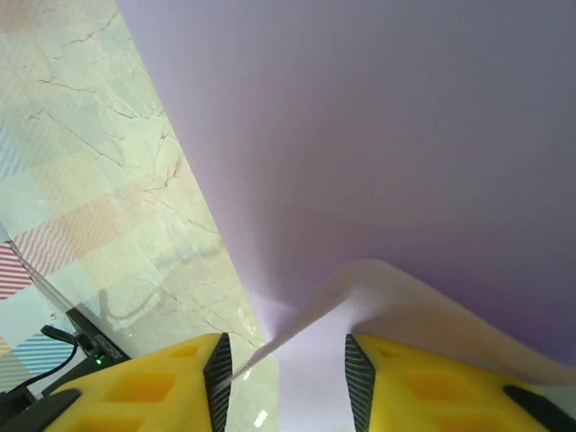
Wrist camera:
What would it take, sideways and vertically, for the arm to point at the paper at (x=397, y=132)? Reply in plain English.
Needs 0.017 meters to the right and 0.059 meters up to point at the paper at (x=397, y=132).
